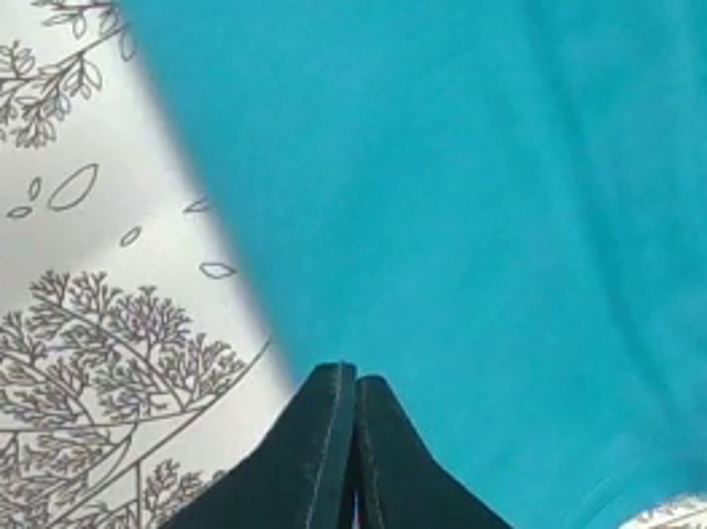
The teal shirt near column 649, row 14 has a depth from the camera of 20.2cm.
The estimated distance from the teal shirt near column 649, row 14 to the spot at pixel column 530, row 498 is 11.4cm.
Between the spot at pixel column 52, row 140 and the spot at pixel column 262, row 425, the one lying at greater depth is the spot at pixel column 262, row 425.
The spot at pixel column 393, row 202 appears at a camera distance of 20.5cm.
